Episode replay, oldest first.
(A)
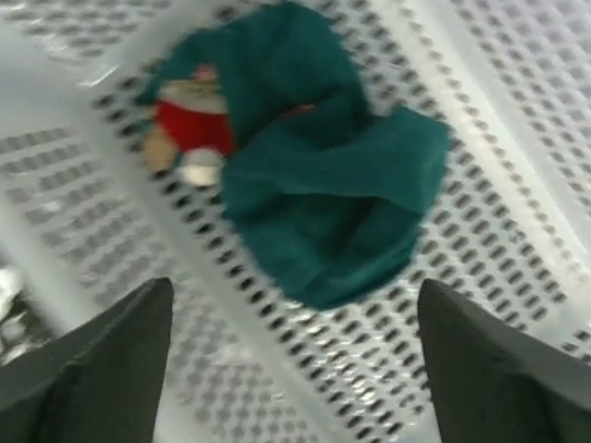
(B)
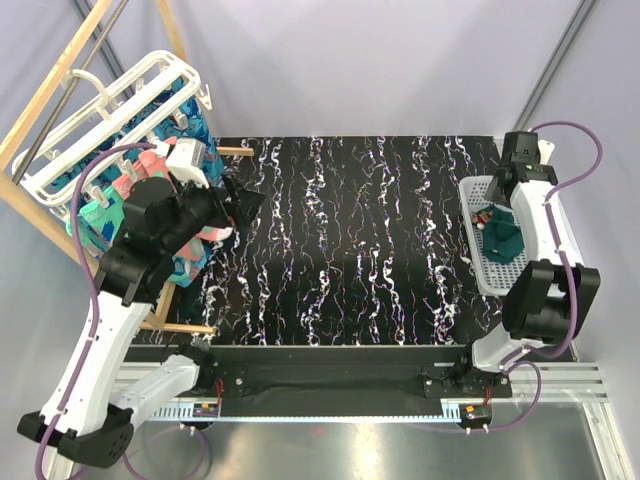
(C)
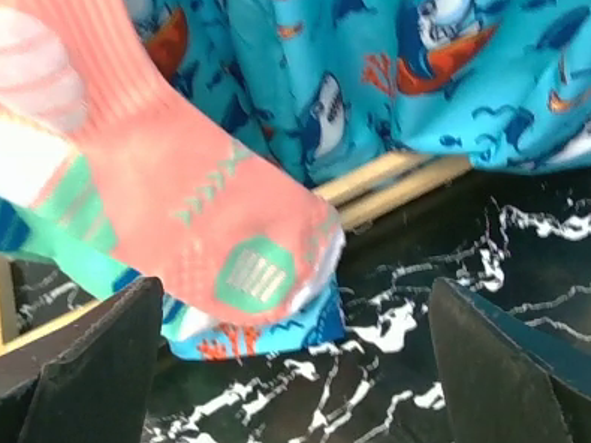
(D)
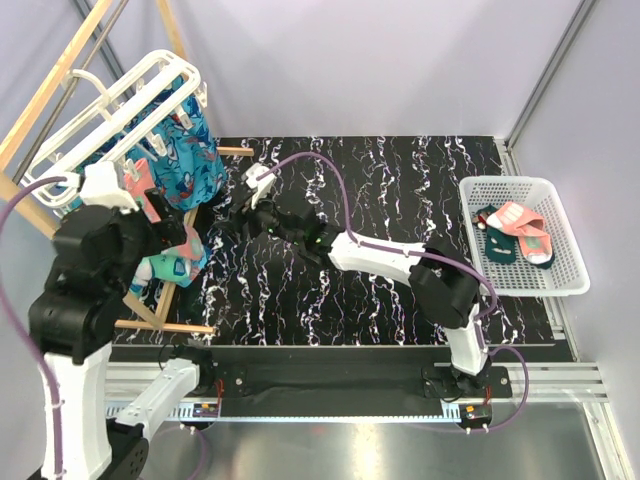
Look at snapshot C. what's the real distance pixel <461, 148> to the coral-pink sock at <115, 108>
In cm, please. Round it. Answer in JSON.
{"value_cm": 22}
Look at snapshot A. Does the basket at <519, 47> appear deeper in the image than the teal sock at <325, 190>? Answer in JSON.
{"value": true}
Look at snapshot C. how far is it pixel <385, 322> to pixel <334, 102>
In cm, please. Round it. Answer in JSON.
{"value_cm": 15}
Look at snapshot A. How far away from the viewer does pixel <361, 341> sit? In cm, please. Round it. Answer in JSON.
{"value_cm": 34}
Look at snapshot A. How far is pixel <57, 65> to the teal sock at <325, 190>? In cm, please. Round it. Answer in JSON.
{"value_cm": 14}
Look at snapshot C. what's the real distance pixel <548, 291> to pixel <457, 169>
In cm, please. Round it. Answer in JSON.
{"value_cm": 11}
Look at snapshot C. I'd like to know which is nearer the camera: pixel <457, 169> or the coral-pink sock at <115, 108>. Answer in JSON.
{"value": "coral-pink sock at <115, 108>"}
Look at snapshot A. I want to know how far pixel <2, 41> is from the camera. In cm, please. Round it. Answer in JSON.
{"value_cm": 23}
